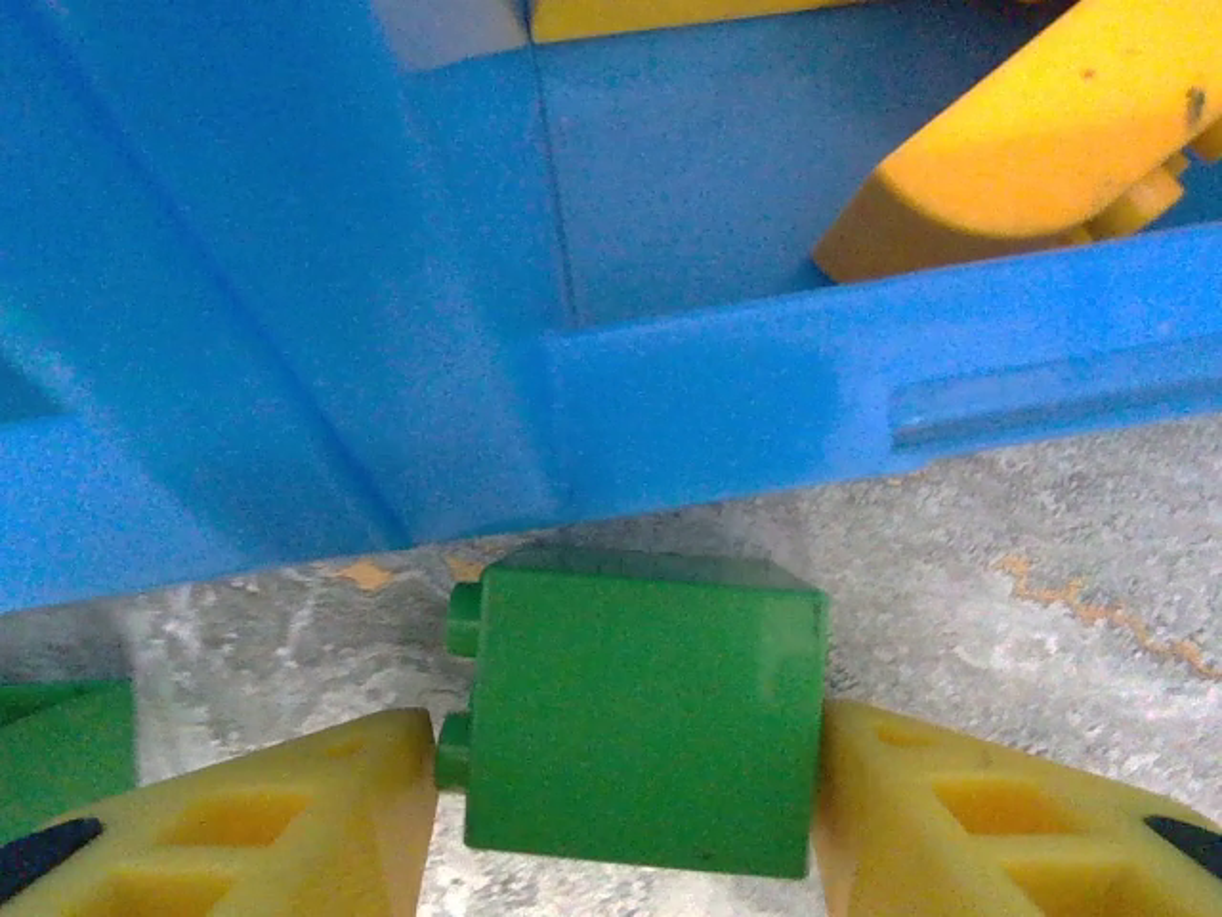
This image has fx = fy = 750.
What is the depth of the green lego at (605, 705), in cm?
8.2
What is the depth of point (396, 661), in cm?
11.4
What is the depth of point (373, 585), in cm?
11.5
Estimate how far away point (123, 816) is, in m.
0.065
